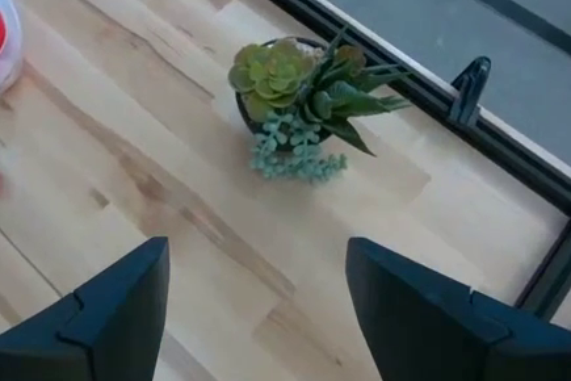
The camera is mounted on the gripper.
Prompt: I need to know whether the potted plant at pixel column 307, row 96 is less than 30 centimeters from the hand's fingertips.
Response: yes

